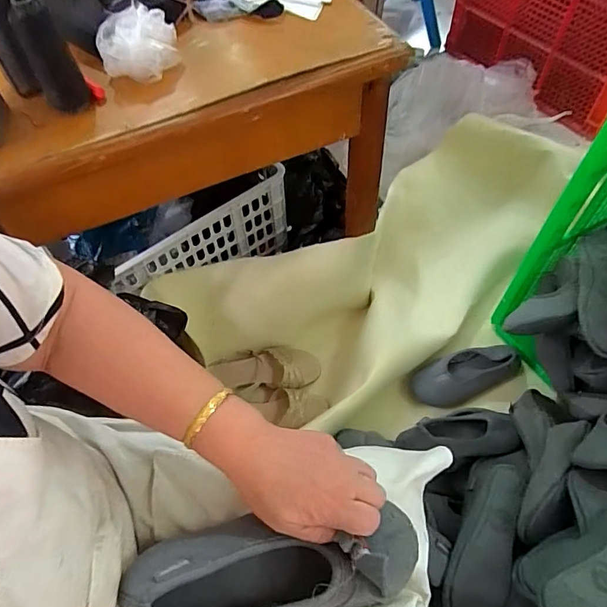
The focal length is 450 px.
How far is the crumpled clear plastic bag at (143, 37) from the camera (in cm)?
54.9
